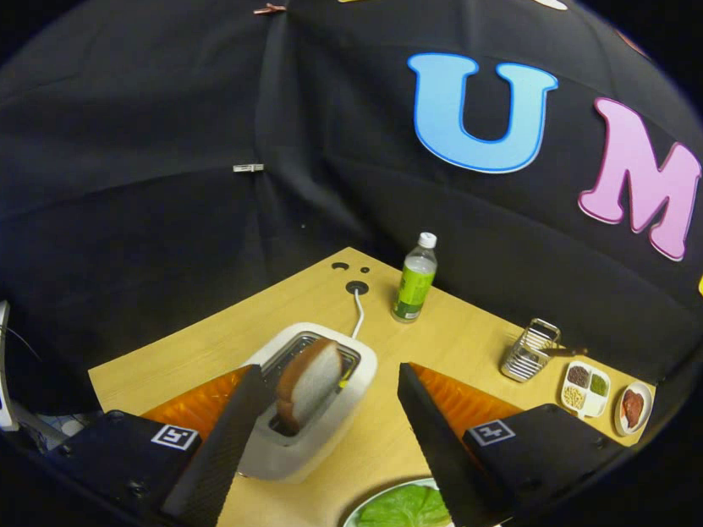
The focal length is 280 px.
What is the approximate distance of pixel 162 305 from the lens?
2.276 feet

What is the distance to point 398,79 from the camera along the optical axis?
1.656 ft

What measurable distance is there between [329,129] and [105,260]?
2.429 ft

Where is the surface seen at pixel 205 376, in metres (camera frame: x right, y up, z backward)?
(-0.245, -0.224, -0.388)

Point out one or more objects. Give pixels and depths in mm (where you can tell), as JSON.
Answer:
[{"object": "wooden table", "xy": [463, 340], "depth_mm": 519}, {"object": "white toaster", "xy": [299, 447], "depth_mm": 178}, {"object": "small compartment tray", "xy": [584, 387]}, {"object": "wire rack", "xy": [530, 351]}, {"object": "green bottle", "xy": [414, 283], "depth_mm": 503}]

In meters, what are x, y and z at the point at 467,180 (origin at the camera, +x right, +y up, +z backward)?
(0.259, 0.208, -0.551)

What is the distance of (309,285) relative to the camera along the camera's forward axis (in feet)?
2.120

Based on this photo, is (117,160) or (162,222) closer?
(117,160)

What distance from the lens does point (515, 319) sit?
2.002 feet

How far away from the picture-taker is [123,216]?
0.517m

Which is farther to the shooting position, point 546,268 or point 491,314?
point 491,314

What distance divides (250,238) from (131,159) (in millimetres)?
488

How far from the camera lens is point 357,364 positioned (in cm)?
27.2

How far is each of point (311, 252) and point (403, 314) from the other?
1.627 ft

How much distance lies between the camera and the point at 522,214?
0.508 m

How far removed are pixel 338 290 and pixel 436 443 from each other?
1.826 ft

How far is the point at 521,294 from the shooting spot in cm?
58.0

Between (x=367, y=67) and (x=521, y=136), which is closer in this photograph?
(x=521, y=136)
